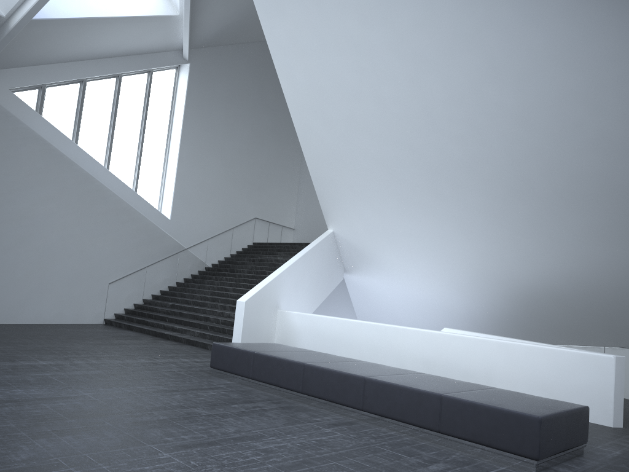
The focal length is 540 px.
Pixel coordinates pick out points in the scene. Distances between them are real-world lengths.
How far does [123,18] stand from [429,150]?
374 inches

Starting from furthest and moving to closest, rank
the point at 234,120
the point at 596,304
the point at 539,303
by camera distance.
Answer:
the point at 234,120 > the point at 539,303 > the point at 596,304

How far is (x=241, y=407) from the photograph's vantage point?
7.24 meters

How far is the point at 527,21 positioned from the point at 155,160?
1446 cm

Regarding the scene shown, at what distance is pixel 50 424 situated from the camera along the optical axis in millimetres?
5558

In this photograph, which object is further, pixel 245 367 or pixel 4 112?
pixel 4 112

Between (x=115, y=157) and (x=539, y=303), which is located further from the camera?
(x=115, y=157)

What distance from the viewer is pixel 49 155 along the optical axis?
15.3m

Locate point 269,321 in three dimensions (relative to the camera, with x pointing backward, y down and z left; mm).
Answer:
(-13732, 2145, 1138)

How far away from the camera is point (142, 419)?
6126 mm

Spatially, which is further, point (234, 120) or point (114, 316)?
point (234, 120)

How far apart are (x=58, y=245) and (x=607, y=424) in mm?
14168

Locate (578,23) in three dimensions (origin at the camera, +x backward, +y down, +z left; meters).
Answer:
(-7.82, -3.05, -3.79)

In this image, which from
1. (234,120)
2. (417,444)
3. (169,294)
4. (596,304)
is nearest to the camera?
(417,444)

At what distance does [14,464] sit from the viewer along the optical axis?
14.3ft

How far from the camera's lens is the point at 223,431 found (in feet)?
19.6

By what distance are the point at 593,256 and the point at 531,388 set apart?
3.20 meters

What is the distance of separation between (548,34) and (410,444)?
6287mm

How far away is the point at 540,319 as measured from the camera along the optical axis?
13491mm

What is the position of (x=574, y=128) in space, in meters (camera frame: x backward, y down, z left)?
(-9.06, -1.79, -4.32)

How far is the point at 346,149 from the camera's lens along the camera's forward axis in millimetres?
14086

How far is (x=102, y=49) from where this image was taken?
1620 cm

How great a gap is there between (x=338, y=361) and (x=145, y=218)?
39.3ft
